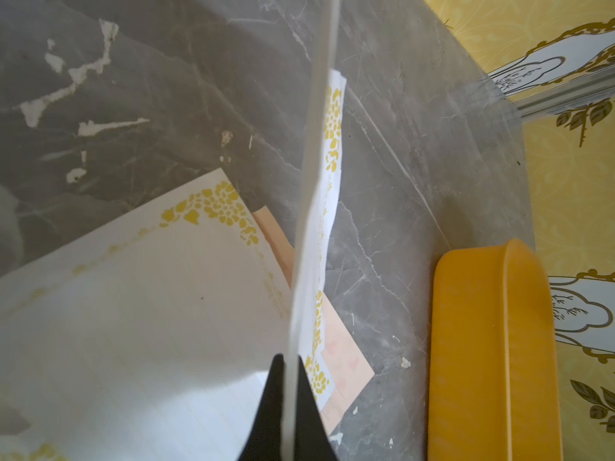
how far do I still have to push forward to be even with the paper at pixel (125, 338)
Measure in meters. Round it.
0.01
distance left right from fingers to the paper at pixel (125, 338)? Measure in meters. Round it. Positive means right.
-0.06
